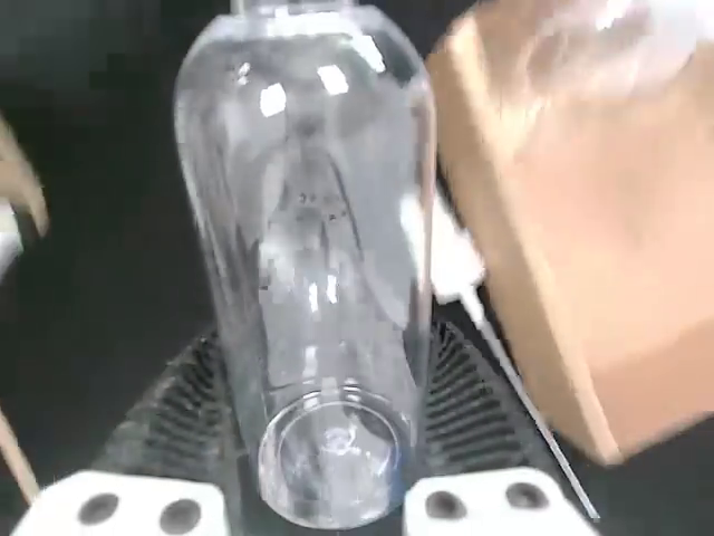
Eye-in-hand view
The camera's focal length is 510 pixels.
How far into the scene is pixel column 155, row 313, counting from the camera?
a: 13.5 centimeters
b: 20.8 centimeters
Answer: b: 20.8 centimeters
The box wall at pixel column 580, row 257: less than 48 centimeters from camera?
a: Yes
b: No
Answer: a: Yes
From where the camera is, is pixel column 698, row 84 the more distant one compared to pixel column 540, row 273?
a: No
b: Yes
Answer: b: Yes
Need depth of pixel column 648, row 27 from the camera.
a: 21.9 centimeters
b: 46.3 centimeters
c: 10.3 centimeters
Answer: a: 21.9 centimeters
